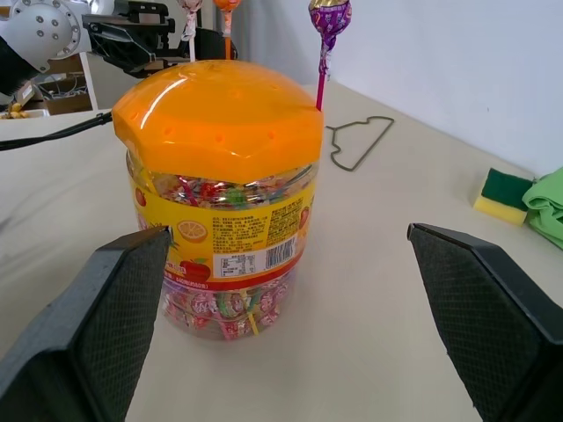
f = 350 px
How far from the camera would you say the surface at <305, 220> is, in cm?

That's 26.4 cm.

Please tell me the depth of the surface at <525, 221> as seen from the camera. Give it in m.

I'd say 0.486 m.

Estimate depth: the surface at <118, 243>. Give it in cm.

Somewhere near 7.9 cm.

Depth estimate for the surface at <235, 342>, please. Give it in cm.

The camera is 31.3 cm from the surface at <235, 342>.

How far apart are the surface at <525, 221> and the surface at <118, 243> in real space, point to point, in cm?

roughly 56.7 cm

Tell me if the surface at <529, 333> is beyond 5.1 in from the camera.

No

